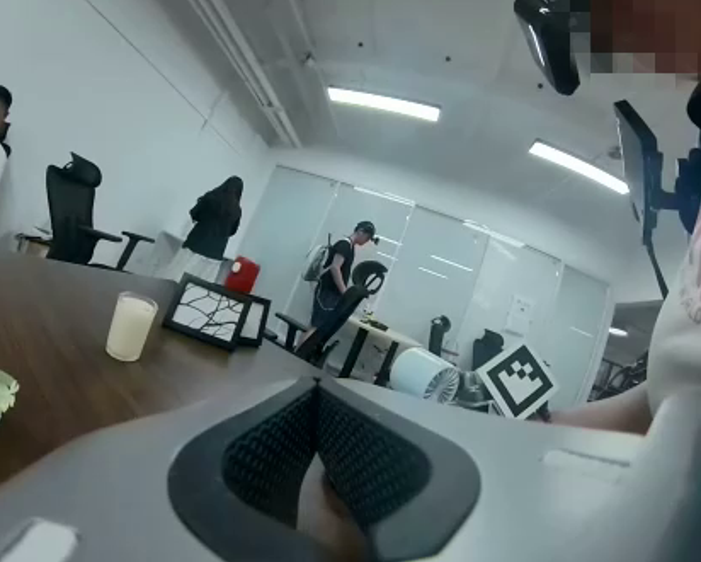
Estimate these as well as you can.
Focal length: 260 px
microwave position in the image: microwave not visible
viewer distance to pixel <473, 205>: 329 cm
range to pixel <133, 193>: 187 cm
